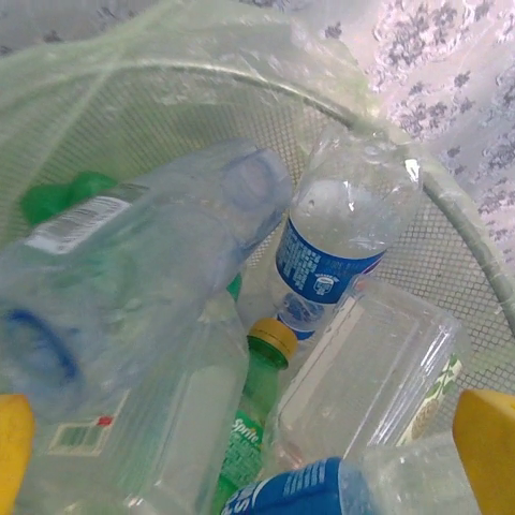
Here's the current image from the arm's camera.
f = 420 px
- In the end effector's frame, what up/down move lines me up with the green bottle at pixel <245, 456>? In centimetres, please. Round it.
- Down: 10 centimetres.
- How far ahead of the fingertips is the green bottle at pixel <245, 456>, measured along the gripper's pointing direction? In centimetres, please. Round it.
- 7 centimetres.
